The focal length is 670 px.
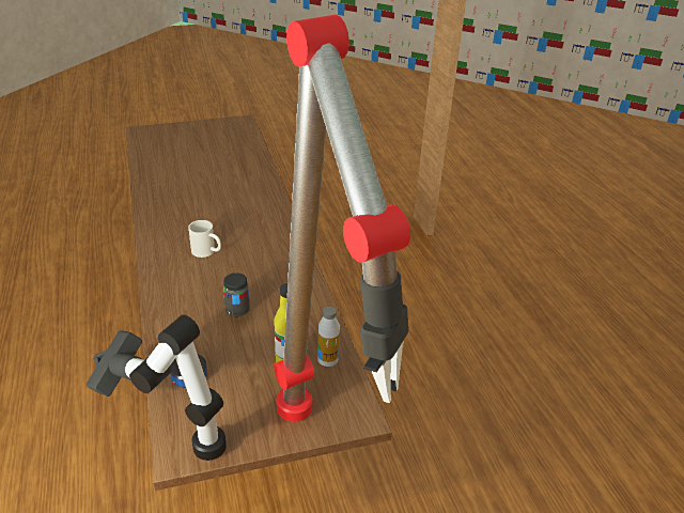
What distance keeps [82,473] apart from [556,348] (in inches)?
67.22

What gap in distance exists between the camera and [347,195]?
0.871m

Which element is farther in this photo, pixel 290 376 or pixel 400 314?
pixel 290 376

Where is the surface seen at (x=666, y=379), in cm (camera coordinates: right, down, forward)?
(116.0, 44.2, 242.4)

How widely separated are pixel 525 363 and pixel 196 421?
1.508m

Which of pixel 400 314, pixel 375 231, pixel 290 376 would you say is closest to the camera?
pixel 375 231

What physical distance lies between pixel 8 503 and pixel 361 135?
5.559 ft

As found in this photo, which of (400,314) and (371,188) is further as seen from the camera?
(400,314)

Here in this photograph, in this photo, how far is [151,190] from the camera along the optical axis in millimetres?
2198

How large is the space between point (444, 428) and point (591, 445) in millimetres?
472

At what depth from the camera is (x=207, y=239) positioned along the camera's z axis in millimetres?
1887

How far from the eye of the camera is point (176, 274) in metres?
1.846

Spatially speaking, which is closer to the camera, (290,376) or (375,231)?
(375,231)

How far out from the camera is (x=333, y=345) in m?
1.548

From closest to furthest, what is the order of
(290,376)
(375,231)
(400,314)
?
(375,231) < (400,314) < (290,376)

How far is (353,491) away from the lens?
2004 mm

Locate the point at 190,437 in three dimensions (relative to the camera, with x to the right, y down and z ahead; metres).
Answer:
(-0.320, 0.384, 1.403)

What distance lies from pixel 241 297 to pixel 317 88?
34.44 inches

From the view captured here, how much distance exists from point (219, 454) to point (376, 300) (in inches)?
25.53

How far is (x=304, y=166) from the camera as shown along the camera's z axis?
103.1 cm

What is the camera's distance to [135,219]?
6.749 ft

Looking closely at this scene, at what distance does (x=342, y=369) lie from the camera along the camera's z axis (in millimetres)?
1579

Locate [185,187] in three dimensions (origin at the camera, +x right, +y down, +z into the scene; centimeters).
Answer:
(-52.5, -23.1, 222.1)
